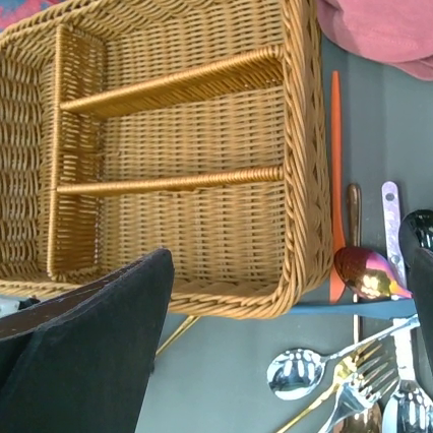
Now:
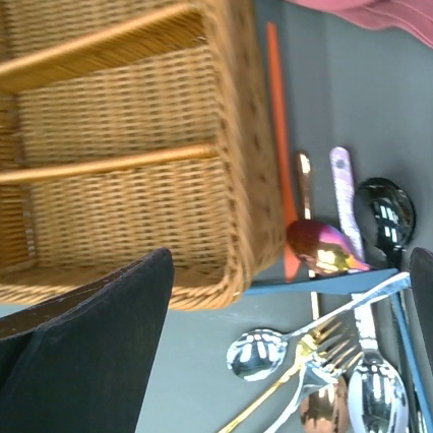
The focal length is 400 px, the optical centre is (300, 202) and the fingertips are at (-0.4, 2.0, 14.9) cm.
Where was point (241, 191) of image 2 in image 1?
[300, 211]
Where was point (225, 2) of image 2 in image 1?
[301, 50]
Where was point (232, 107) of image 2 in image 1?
[298, 138]
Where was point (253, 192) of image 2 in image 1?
[309, 215]
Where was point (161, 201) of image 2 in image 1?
[219, 221]
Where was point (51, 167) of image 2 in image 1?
[124, 182]
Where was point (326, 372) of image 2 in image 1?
[362, 396]
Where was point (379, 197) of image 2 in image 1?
[425, 226]
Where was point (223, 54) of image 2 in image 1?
[295, 93]
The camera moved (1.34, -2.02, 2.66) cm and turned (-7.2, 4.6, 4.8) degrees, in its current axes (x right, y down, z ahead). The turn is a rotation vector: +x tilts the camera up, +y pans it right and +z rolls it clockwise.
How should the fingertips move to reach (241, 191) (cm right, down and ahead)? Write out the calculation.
Match in image 1: (300, 211)
Lens distortion: small
Corrected for the turn = (300, 211) rotated by (7.2, -4.6, -4.8) degrees = (266, 162)
Parallax in y = 162 - 191 = -29 px
Pixels from centre = 162 - 202 = -40 px
Depth = (focal length × move down - pixels from centre × move ahead) / parallax = (400 × (-2.02) - (-40) × 2.66) / (-29) = (-808 - (-106.4)) / (-29) = -701.6 / (-29) = 24.2 cm
Right of the camera = (x - centre x) × depth / focal length = (241 - 300) × 24.2 / 400 = -3.6 cm
Down from the camera = (y - centre y) × depth / focal length = (191 - 202) × 24.2 / 400 = -0.7 cm
From the fingertips = (right, down, depth) - fingertips = (-3.6, -0.7, 24.2) - (-0.4, 2.0, 14.9) = (-3.2, -2.7, 9.3) cm
Between the fingers? no
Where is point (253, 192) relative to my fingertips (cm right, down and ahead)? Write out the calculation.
Match in image 1: (309, 215)
Lens distortion: small
Corrected for the turn = (309, 215) rotated by (7.2, -4.6, -4.8) degrees = (276, 165)
Parallax in y = 165 - 192 = -27 px
Pixels from centre = 165 - 202 = -37 px
Depth = (focal length × move down - pixels from centre × move ahead) / parallax = (400 × (-2.02) - (-37) × 2.66) / (-27) = (-808 - (-98.42)) / (-27) = -709.58 / (-27) = 26.3 cm
Right of the camera = (x - centre x) × depth / focal length = (253 - 300) × 26.3 / 400 = -3.1 cm
Down from the camera = (y - centre y) × depth / focal length = (192 - 202) × 26.3 / 400 = -0.7 cm
From the fingertips = (right, down, depth) - fingertips = (-3.1, -0.7, 26.3) - (-0.4, 2.0, 14.9) = (-2.7, -2.7, 11.4) cm
Between the fingers? no
